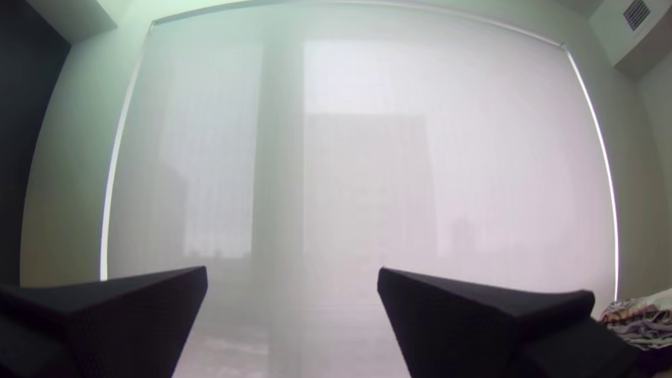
**Looking at this photo, what's the depth of the spot at (412, 32)?**
0.906 m.

**Range to the spot at (296, 62)?**
0.845 m.

**Is the camera more than 0.4 m away from the spot at (230, 168)? (yes/no)**
Yes.

**Give me the direct distance from the spot at (192, 241) to the spot at (412, 32).**
0.981 m.

